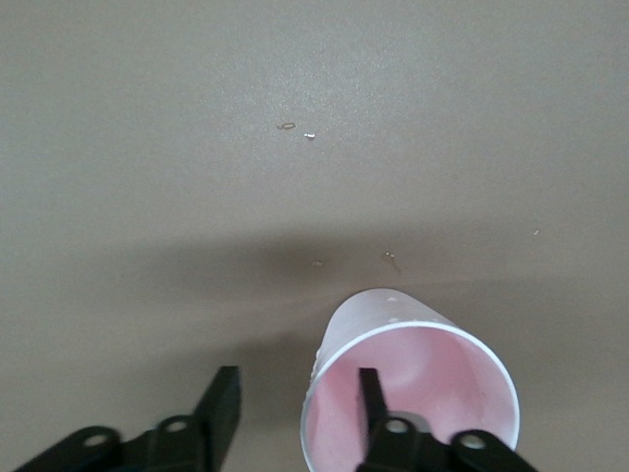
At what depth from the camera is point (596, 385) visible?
0.228 meters

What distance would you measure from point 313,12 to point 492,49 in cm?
8.8

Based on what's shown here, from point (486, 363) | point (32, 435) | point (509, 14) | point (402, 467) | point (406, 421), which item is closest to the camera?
point (402, 467)

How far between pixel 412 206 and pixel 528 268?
0.070m

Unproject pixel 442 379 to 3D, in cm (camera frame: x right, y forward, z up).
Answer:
(6.1, 20.0, -6.9)

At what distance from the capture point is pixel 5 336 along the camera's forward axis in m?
0.223

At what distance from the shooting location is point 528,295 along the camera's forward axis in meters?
0.220

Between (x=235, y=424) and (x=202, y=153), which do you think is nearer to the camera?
(x=235, y=424)

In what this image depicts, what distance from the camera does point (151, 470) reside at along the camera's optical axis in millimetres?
91

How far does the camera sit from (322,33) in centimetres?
20.0

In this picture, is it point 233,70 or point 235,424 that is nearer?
point 235,424

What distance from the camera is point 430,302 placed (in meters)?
0.221

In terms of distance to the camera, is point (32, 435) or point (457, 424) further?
point (32, 435)

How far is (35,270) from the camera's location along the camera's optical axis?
217 mm

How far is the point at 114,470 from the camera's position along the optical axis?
10.6 centimetres

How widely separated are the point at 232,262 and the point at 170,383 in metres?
0.075

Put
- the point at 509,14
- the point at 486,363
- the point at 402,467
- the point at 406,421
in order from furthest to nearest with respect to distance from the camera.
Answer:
the point at 509,14
the point at 486,363
the point at 406,421
the point at 402,467

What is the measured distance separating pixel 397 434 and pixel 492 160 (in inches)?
5.88

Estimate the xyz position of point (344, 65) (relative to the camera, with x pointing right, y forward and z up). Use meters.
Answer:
(0.015, 0.202, 0.082)

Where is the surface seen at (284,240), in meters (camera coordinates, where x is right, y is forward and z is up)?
(-0.015, 0.215, -0.002)

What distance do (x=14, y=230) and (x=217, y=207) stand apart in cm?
10.3

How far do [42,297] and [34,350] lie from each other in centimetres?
3.0

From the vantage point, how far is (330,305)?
221mm
